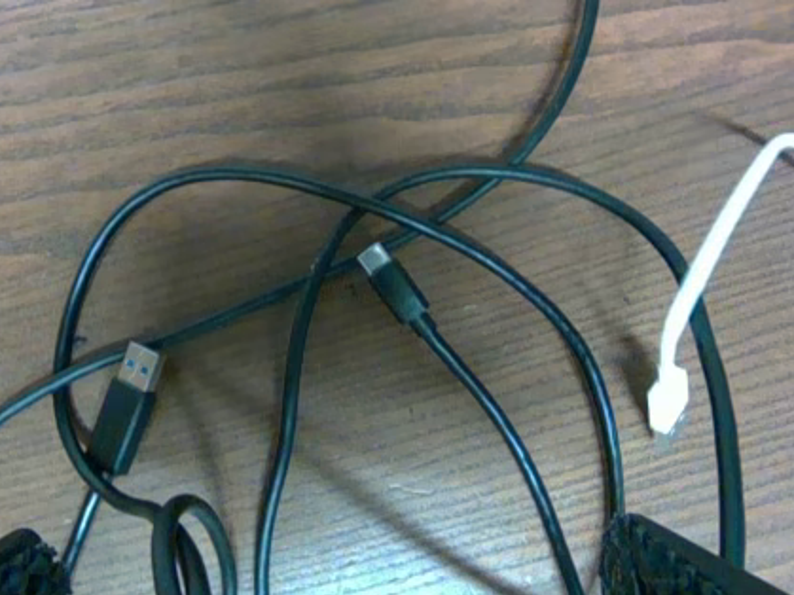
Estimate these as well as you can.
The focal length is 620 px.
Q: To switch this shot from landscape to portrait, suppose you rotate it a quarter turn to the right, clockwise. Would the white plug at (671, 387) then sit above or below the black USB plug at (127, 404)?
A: below
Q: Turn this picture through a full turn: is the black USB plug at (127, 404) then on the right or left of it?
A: left
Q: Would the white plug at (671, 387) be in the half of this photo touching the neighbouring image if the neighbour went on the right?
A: yes
